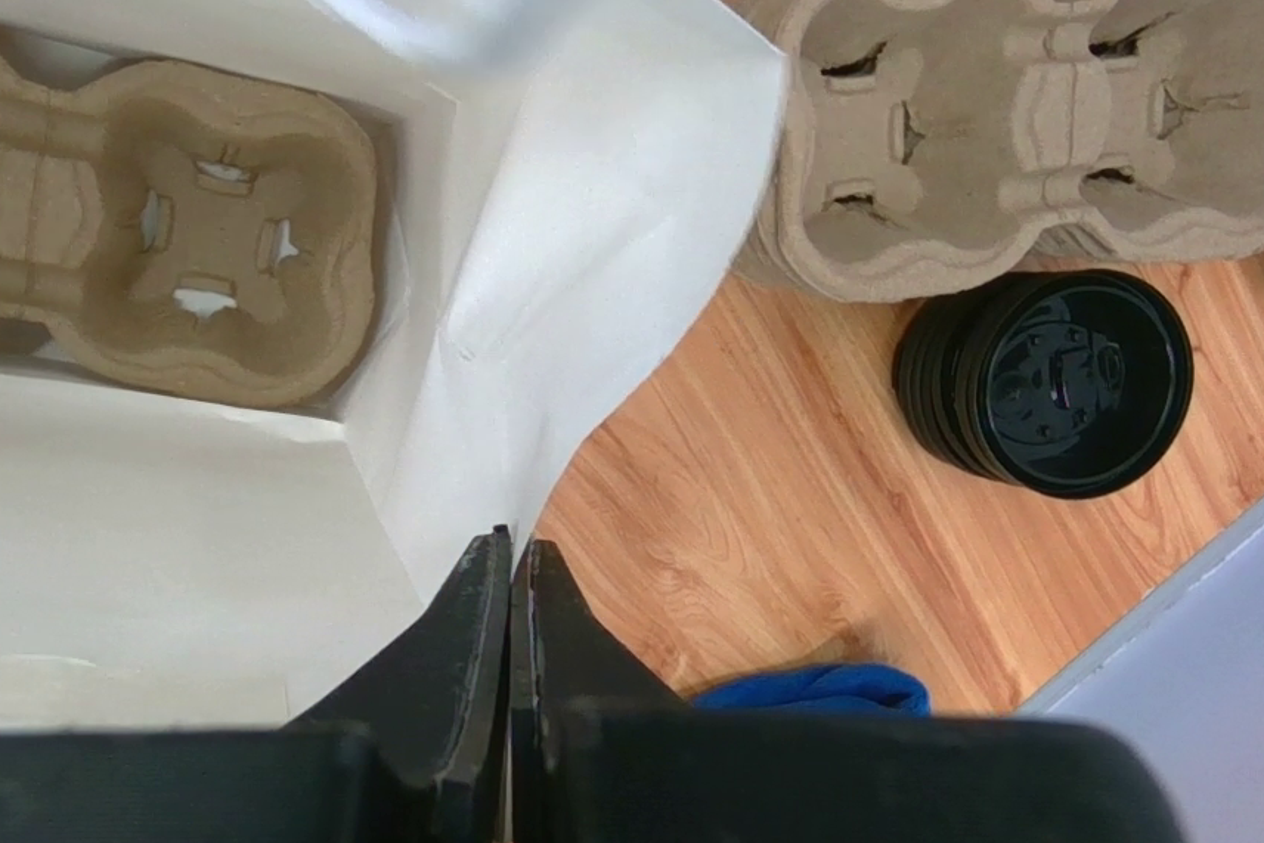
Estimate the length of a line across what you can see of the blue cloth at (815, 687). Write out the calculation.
True size ≈ 9.4 cm
Opposite edges: (715, 685), (928, 691)
Size in the image = √((928 - 715)² + (691 - 685)²) = 213 px
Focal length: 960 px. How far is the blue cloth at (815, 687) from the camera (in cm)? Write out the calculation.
Distance from the camera = focal length × true size / size in the image = 960 × 9.4 / 213 = 42.4 cm
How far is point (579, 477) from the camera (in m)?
0.410
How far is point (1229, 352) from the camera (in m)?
0.478
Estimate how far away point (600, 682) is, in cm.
8.7
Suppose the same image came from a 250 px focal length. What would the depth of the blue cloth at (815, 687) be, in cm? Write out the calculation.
Distance from the camera = focal length × true size / size in the image = 250 × 9.4 / 213 = 11.0 cm
